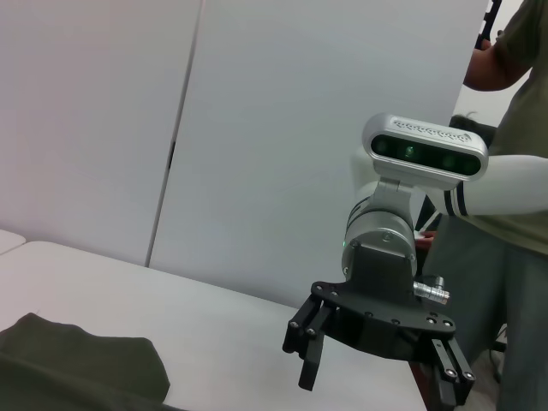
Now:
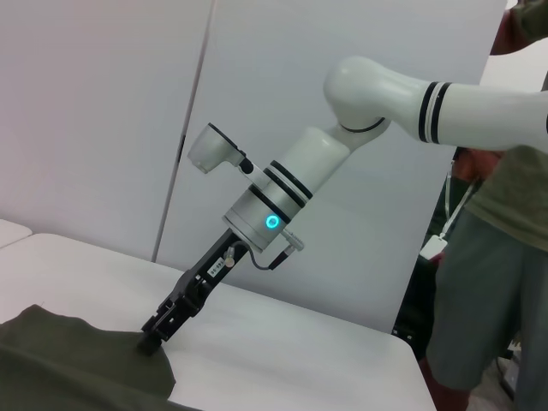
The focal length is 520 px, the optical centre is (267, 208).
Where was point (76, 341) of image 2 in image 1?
[72, 347]
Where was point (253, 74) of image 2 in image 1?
[240, 81]
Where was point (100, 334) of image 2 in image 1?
[95, 340]
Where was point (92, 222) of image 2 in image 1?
[85, 228]
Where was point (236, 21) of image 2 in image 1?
[223, 30]
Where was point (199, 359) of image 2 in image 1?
[192, 361]
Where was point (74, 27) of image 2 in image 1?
[63, 38]
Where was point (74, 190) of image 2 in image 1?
[66, 198]
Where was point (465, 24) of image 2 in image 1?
[445, 29]
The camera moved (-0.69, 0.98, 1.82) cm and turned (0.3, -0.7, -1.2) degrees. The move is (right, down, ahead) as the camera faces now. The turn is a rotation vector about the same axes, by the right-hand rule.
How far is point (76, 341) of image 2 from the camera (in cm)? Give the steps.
Match in image 1: (72, 347)
Lens distortion: small
Without the rotation = (72, 347) rotated by (-0.3, 0.7, 1.2) degrees = (76, 345)
Parallax in y = 345 - 341 = 4 px, too small to triangulate
Depth ≈ 53.6 cm
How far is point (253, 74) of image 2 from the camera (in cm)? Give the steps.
Match in image 1: (240, 81)
Lens distortion: small
Without the rotation = (240, 81) rotated by (-0.3, 0.7, 1.2) degrees = (249, 83)
Parallax in y = 83 - 74 = 9 px, too small to triangulate
Depth ≈ 75.1 cm
